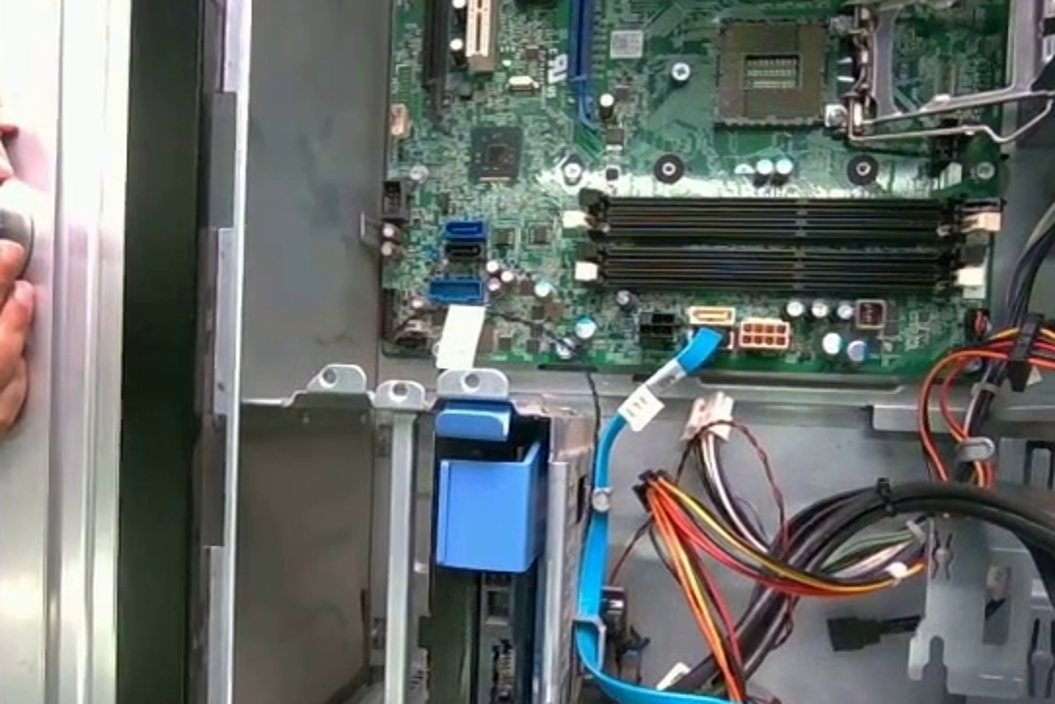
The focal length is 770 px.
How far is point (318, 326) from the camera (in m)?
0.284
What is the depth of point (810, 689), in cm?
32.3
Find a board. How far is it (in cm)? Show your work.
Pixel: (513, 149)
Opposite edges: (389, 170), (1003, 170)
Size in the image = 1003 − 389 = 614 px
True size ≈ 24.3 cm
Distance from the camera = focal length × true size ÷ size in the image = 770 × 24.3 ÷ 614 = 30.5 cm
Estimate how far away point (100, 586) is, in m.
0.380
